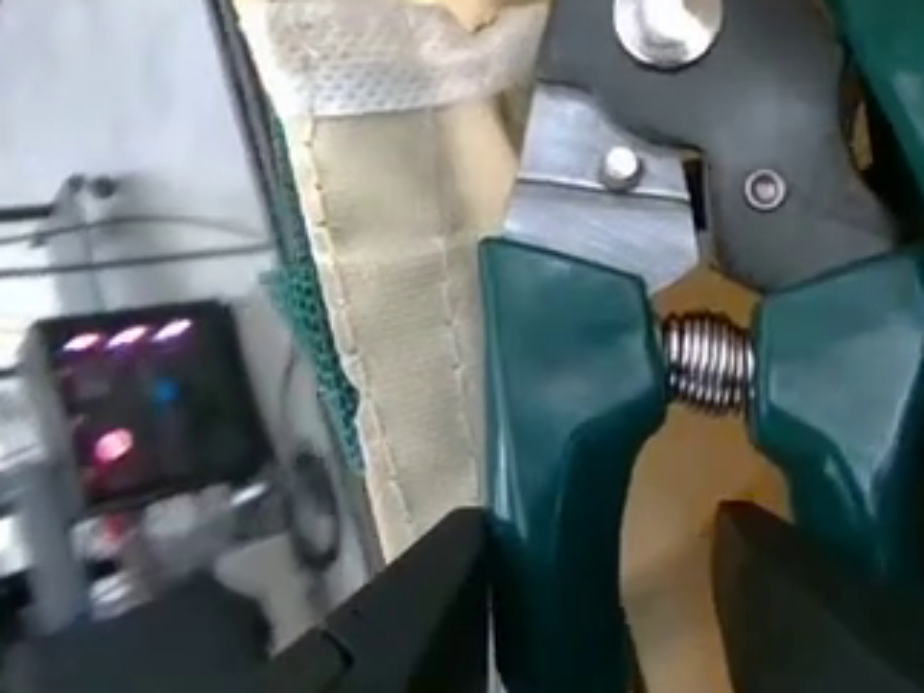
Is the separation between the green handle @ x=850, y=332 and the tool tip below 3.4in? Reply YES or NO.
YES
